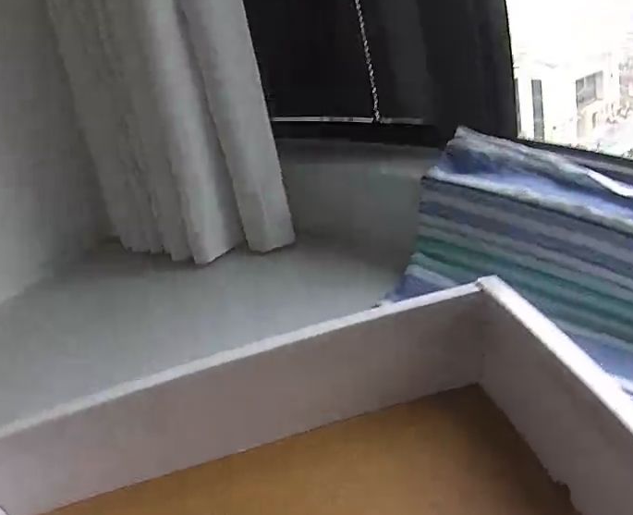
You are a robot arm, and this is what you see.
camera-to-spot at pixel (399,347) distance: 46.3 centimeters.
the spot at pixel (99,433) observed depth: 41.0 centimeters.
the spot at pixel (258,390) vs the spot at pixel (317,181) closest: The spot at pixel (258,390).
the spot at pixel (474,501) camera depth: 38.0 centimeters.
farther from viewpoint the spot at pixel (213,475) vs the spot at pixel (447,42): The spot at pixel (447,42).
3D dist the spot at pixel (399,347) to the spot at pixel (317,181): 39.5 centimeters.
